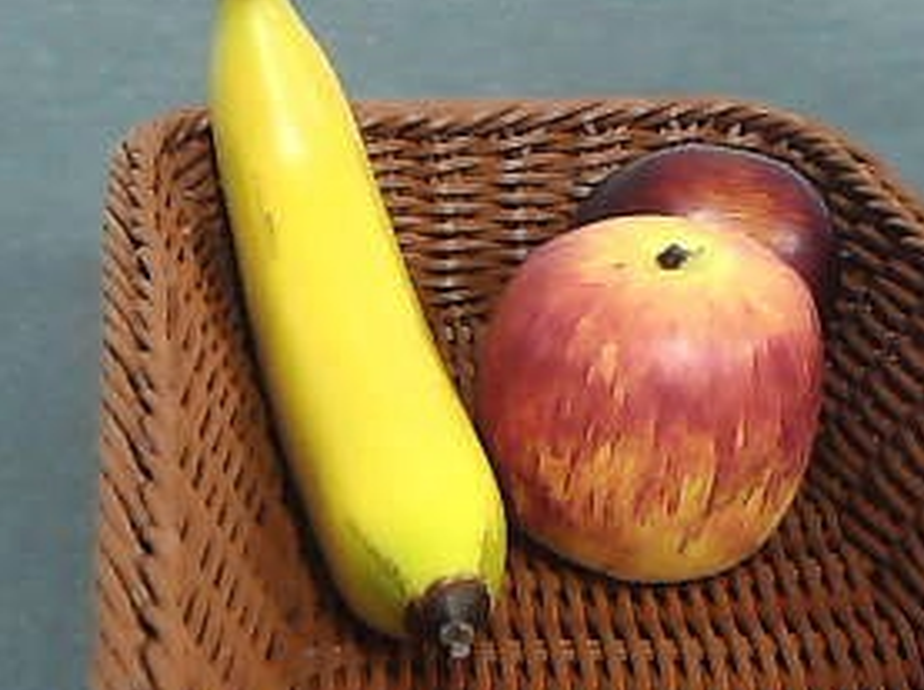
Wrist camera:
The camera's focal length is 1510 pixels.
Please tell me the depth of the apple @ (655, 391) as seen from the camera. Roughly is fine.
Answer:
29 cm
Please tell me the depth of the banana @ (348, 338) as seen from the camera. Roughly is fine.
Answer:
32 cm
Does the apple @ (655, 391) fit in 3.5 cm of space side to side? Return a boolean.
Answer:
false
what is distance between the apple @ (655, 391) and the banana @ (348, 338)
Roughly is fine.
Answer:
7 cm
